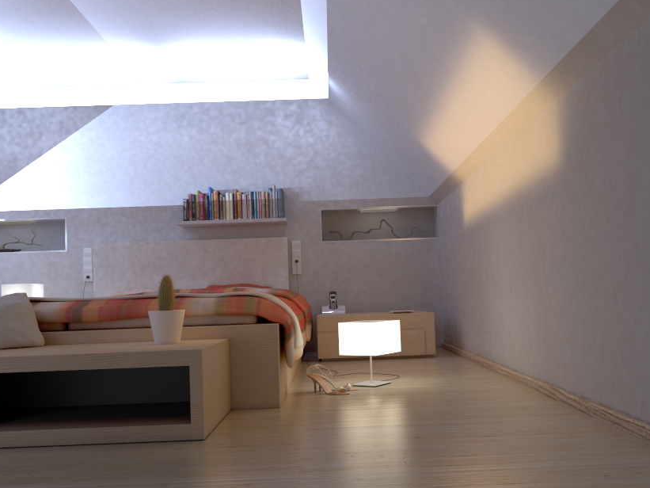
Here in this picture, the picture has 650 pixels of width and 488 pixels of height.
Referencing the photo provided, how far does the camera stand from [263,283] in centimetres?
597

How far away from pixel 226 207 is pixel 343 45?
74.5 inches

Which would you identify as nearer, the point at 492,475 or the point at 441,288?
the point at 492,475

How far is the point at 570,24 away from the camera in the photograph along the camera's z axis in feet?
7.77

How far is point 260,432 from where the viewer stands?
245 cm

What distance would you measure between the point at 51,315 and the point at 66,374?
0.32 metres

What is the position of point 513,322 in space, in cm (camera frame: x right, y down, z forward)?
(99, 41, 365)

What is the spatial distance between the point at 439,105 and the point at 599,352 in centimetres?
199

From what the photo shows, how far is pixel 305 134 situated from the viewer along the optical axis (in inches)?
243

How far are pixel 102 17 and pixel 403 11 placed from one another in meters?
2.33

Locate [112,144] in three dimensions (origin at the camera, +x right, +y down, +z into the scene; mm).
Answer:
(-1841, -861, 6174)

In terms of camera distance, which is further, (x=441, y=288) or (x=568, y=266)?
(x=441, y=288)

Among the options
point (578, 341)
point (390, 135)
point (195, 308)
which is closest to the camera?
point (578, 341)

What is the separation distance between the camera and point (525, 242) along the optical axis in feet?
11.1

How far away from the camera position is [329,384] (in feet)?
12.3

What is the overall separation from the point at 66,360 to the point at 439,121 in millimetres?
2701

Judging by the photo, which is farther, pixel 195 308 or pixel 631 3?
pixel 195 308

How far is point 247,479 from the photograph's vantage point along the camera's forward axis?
5.97 feet

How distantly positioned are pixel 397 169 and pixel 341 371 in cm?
236

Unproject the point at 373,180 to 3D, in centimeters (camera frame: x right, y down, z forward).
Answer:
(42, -55, 613)

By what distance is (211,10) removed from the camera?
4.69 metres

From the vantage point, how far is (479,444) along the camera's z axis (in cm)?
211

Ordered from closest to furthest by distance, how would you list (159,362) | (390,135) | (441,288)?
(159,362)
(390,135)
(441,288)
